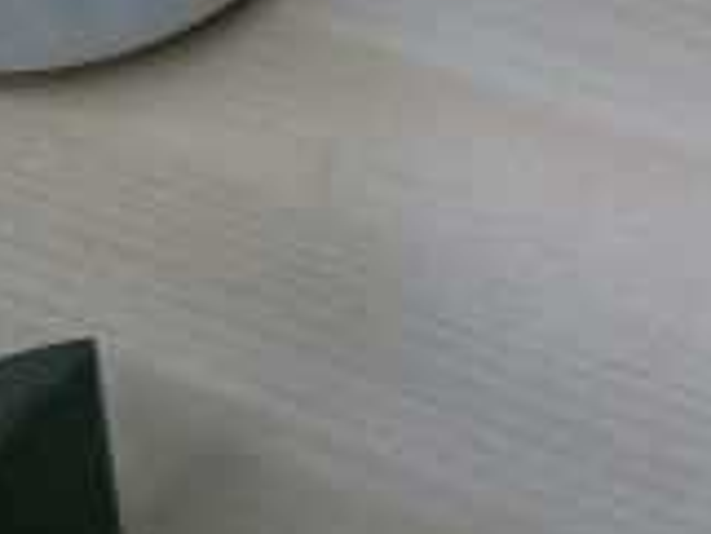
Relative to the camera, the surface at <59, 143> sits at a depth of 5.1 inches.
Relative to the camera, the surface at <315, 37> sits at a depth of 5.2 inches.
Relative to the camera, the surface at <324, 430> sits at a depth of 4.1 inches.
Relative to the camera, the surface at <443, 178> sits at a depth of 4.7 inches.
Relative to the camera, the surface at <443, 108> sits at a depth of 4.9 inches.
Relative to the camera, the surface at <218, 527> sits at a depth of 4.0 inches.
